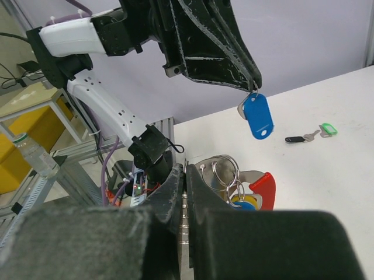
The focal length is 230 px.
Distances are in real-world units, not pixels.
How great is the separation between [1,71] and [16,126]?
0.913m

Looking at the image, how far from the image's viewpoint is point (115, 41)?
12.76 inches

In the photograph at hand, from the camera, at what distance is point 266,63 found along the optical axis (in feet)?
2.540

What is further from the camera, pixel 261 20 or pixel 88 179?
pixel 88 179

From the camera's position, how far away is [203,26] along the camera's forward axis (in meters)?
0.187

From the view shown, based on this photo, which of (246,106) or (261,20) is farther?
(261,20)

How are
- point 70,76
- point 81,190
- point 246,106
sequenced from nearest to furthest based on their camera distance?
point 246,106 → point 70,76 → point 81,190

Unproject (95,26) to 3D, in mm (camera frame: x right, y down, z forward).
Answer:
(-135, -171, 332)

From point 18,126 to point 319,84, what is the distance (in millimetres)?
2952

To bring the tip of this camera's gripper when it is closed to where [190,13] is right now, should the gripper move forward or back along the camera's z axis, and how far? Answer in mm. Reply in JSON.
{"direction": "forward", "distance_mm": 39}

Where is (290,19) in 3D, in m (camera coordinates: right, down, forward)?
(0.318, -0.380, 0.699)

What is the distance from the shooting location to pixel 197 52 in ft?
0.709

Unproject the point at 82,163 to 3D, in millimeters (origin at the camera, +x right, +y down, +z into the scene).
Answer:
(-437, 91, 936)

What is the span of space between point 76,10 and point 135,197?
55.3 cm

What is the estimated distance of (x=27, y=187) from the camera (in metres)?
0.773

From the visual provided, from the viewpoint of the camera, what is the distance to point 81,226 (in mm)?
32

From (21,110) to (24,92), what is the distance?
557 mm

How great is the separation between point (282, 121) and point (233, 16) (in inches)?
20.43

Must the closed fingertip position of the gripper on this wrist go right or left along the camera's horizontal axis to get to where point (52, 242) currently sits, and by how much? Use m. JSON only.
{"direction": "left", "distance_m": 0.017}

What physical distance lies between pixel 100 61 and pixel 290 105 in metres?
0.619

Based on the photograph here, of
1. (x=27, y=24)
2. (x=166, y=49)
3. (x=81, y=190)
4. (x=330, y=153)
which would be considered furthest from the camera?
(x=81, y=190)

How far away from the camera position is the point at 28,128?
2.452m

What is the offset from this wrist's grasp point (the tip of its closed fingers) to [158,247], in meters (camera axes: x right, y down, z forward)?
(-0.005, 0.004, -0.103)

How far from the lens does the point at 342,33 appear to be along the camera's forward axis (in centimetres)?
73.7

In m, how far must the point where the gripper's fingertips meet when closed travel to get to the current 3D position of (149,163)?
0.393

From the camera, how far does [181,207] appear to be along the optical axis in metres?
0.085

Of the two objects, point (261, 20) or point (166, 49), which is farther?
point (261, 20)
